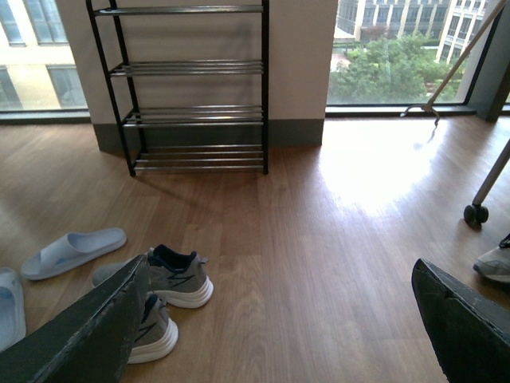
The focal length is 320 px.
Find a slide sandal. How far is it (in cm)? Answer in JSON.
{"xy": [75, 249], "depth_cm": 81.3}
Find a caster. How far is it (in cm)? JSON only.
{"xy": [475, 213], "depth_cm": 93.0}
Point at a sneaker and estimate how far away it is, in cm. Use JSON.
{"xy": [492, 265], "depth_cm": 75.2}
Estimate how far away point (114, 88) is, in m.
1.238
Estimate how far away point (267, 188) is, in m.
1.111
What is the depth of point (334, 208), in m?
1.012
